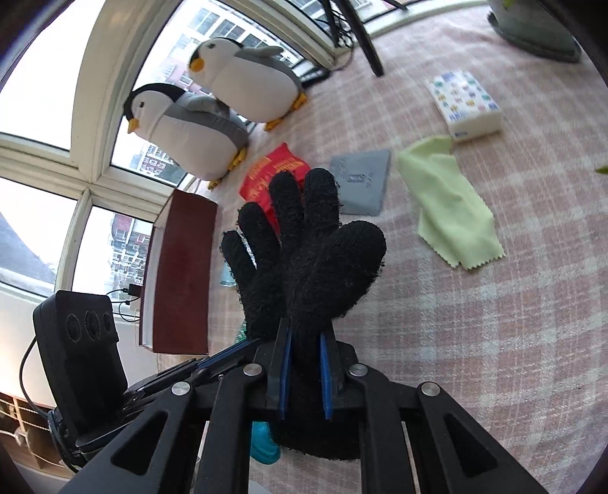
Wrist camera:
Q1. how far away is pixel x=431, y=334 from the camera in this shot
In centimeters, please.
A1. about 15.2 cm

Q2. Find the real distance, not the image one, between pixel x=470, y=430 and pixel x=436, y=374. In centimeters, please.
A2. about 11.5 cm

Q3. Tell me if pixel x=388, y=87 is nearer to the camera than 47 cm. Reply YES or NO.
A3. YES

